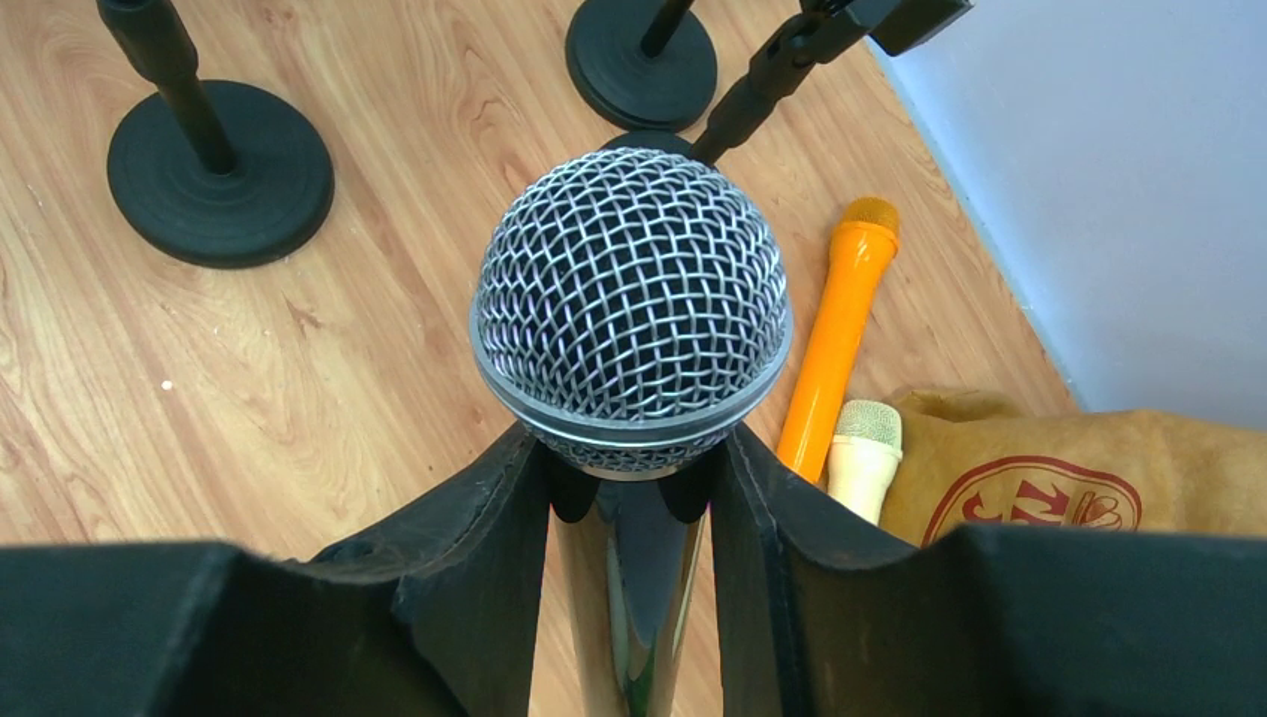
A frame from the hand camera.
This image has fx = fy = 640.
Operator: What's the distance from my viewpoint to the microphone at column 631, row 309? In centimetres, please. Reply in plain English.
Robot: The camera is 8.5 centimetres from the microphone at column 631, row 309.
Operator: Wider than 3 centimetres? I mean the microphone at column 631, row 309. Write 1 for yes and 0 for no.
Robot: 1
Operator: Which of these two is further from the camera: the orange cylinder at column 864, row 238, the brown paper bag at column 1133, row 469? Reply in plain English.
Robot: The orange cylinder is deeper.
Operator: Calculate the distance from the orange cylinder at column 864, row 238 to the brown paper bag at column 1133, row 469. In centimetres, please. Reply in plain English.
Robot: 21.1 centimetres
